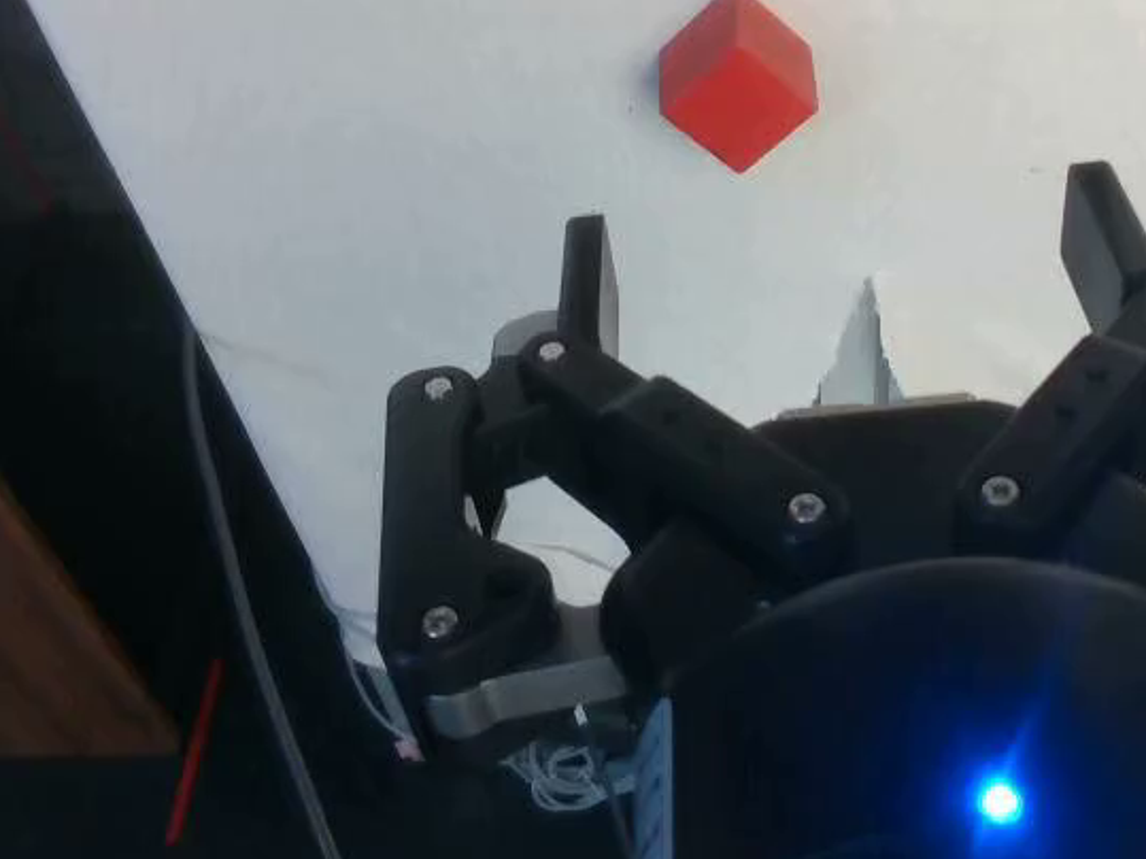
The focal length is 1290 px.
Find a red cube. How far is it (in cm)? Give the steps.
Position in the image: (740, 88)
Edge pixels: (684, 28), (789, 133)
Size in the image = sqrt((789 - 684)**2 + (133 - 28)**2) = 148 px
Real size ~ 6.7 cm
Depth = focal length * real size / size in the image = 1290 * 6.7 / 148 = 58.4 cm
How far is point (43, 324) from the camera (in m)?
1.492
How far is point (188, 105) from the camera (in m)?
0.618
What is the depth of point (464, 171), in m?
0.644
